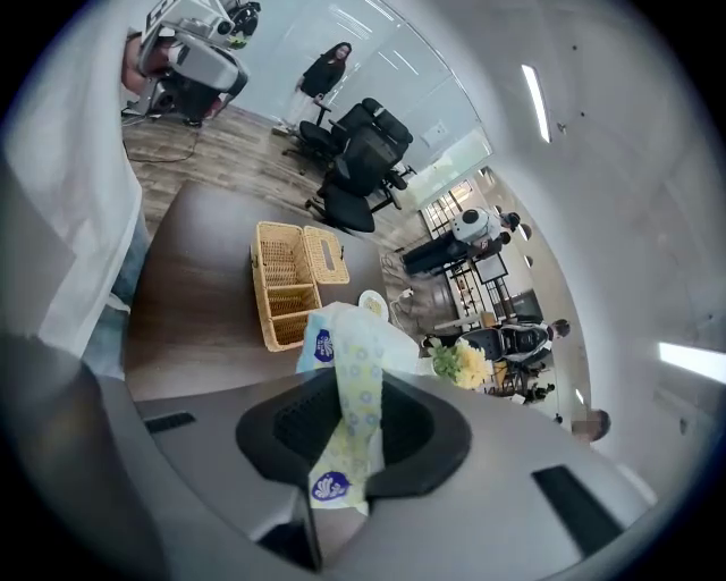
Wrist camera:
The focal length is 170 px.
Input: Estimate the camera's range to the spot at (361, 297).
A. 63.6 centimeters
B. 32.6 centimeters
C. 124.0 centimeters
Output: A
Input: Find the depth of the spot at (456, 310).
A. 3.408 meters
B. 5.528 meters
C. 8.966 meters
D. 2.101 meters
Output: A
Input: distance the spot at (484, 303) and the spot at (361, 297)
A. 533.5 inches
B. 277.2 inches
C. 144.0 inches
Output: C
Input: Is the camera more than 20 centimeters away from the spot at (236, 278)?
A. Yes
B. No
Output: A
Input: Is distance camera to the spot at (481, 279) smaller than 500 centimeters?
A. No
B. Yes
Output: B
